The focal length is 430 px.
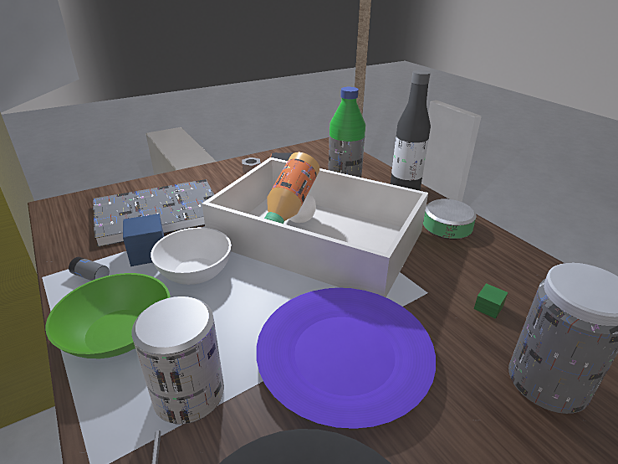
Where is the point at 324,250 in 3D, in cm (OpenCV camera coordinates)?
(2.1, 2.5, 59.5)

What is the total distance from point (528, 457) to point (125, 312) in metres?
0.485

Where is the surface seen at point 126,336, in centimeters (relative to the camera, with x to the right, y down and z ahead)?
(-22.2, 12.7, 53.2)

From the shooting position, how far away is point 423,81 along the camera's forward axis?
73.1cm

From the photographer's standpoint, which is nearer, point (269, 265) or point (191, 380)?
point (191, 380)

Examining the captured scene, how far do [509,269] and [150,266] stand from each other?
21.44 inches

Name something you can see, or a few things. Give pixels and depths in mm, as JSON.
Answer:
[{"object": "bowl", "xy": [103, 314], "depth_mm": 560}, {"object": "bottle", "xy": [347, 136], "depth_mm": 754}, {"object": "book", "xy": [161, 200], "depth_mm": 788}, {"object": "block", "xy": [490, 301], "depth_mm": 559}]

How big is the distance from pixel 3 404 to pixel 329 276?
1374 mm

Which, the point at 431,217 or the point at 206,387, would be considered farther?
the point at 431,217

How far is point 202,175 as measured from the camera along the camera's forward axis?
36.10 inches

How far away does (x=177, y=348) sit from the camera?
381mm

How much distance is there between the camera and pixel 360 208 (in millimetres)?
767

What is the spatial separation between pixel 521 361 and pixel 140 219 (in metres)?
0.549

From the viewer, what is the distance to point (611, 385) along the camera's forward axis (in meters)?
0.479

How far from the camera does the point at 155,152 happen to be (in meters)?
2.209

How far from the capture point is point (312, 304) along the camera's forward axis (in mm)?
569

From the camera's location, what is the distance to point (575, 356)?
40.2 centimetres

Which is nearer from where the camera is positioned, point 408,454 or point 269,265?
point 408,454
